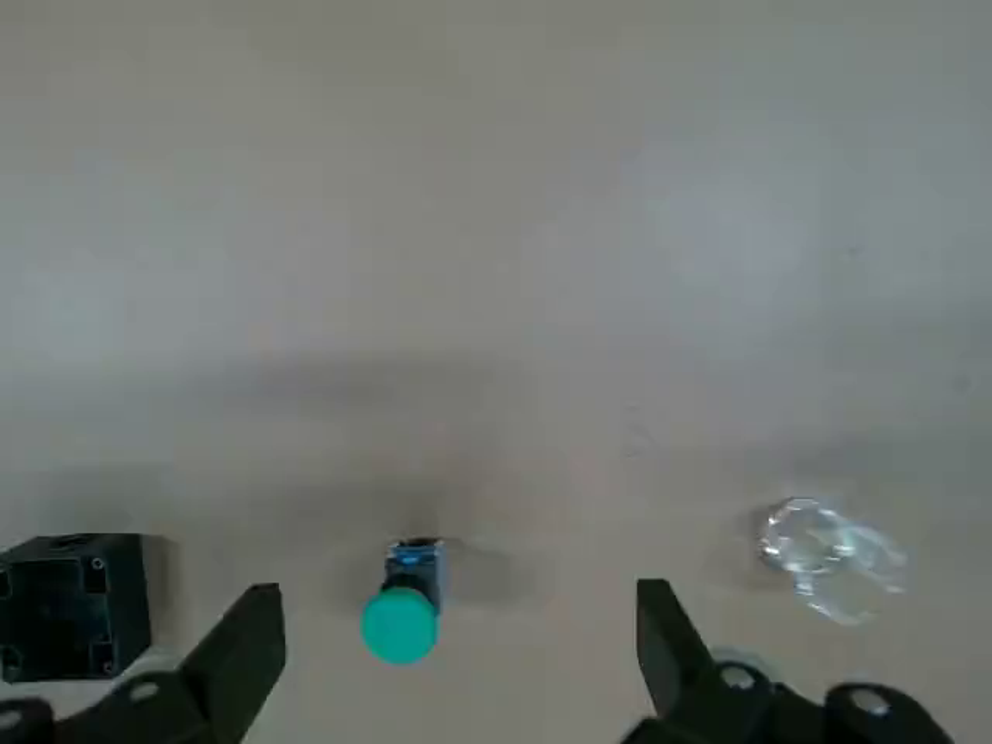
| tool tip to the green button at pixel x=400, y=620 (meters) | 0.162 |
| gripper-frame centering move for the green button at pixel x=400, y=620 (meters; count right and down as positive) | (-0.040, 0.084) |
